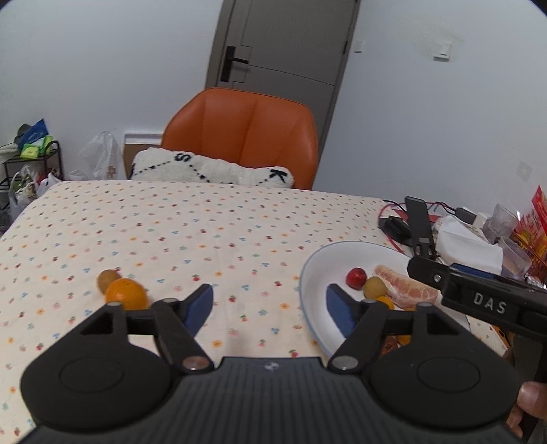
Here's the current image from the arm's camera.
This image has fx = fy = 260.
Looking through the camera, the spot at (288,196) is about 47.2 centimetres away.
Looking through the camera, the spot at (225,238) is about 32.5 centimetres away.
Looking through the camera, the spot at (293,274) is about 29.2 centimetres away.
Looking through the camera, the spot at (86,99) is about 114.0 centimetres away.
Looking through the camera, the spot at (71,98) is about 108.9 centimetres away.
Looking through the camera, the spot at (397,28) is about 94.4 centimetres away.
